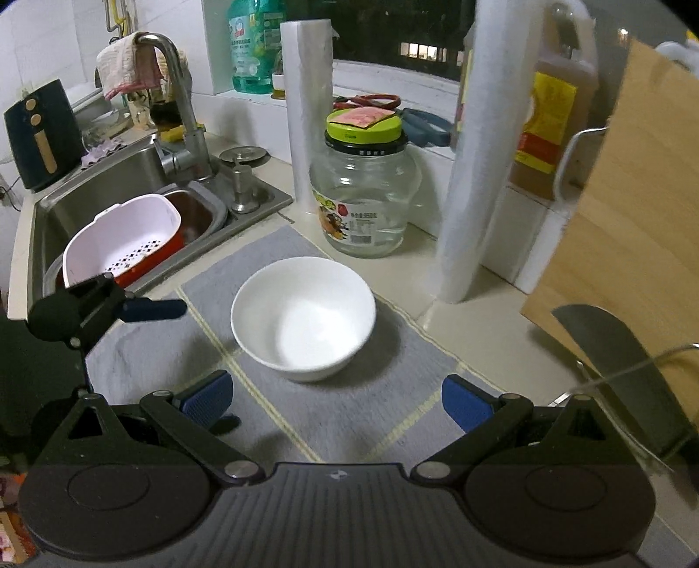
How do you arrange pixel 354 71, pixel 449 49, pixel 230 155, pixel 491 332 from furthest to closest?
1. pixel 230 155
2. pixel 354 71
3. pixel 449 49
4. pixel 491 332

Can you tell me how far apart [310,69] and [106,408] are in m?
0.343

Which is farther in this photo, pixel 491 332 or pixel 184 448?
pixel 491 332

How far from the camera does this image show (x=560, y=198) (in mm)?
192

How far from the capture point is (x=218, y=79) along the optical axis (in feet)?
1.746

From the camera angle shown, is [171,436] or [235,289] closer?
[171,436]

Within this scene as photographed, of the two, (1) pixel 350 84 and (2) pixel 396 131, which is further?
(1) pixel 350 84

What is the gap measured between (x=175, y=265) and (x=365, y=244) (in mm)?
223

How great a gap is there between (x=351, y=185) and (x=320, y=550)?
29.3 centimetres

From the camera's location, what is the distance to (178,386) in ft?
0.839

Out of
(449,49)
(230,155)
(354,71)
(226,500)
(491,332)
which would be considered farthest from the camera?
(230,155)

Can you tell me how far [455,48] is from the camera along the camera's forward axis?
319mm

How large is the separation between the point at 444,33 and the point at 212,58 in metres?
0.455

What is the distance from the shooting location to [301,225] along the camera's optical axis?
0.400 meters

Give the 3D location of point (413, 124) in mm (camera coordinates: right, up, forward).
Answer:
(89, 203, 334)

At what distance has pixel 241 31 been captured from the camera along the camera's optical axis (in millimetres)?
426

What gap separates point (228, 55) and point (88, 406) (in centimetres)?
69.3

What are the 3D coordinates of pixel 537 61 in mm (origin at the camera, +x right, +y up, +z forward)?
(131, 155, 139)

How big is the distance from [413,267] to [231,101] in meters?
0.495

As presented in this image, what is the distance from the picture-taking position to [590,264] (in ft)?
0.599

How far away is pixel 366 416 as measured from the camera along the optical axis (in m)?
0.241

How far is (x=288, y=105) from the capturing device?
12.72 inches

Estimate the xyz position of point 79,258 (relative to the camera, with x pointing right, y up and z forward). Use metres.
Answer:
(-0.409, 0.063, 0.392)
